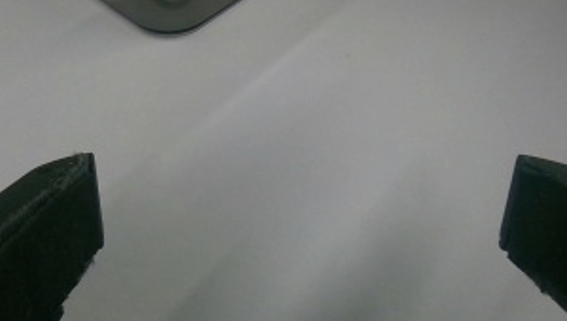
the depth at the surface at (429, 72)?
18.6cm
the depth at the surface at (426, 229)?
14.6cm
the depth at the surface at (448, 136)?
16.8cm
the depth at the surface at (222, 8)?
19.7cm
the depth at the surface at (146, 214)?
14.0cm
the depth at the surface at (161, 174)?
14.9cm
